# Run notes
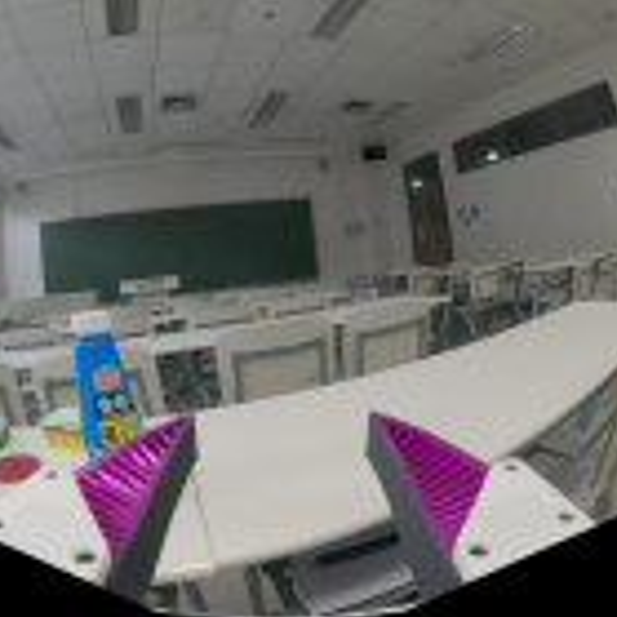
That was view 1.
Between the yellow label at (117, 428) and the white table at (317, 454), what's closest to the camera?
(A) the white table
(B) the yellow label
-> (B)
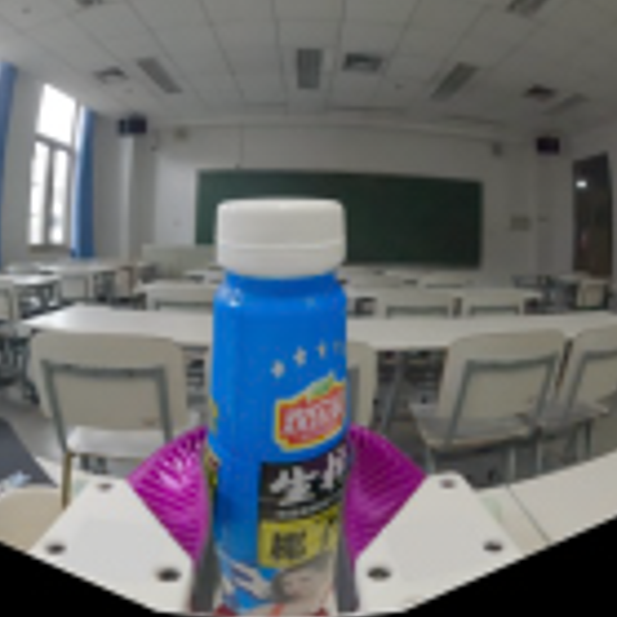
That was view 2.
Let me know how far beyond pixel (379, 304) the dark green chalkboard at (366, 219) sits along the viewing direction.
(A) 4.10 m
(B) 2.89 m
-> (A)
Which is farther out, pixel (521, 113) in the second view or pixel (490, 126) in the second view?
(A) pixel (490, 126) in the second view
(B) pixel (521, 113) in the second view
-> (A)
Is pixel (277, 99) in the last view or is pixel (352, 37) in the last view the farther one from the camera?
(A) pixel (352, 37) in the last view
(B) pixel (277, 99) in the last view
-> (B)
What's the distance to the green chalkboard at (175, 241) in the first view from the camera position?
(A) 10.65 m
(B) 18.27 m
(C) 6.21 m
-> (C)
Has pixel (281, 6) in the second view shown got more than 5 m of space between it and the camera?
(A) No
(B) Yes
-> (A)
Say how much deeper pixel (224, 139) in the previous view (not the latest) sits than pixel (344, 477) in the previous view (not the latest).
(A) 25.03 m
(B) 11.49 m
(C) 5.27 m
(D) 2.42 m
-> (C)
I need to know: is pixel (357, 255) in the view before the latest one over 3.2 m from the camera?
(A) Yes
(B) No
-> (A)
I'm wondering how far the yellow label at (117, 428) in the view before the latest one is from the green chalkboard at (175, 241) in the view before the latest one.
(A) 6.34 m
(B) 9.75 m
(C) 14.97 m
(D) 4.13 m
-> (A)
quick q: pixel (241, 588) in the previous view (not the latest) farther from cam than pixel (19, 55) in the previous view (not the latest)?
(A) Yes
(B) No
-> (B)
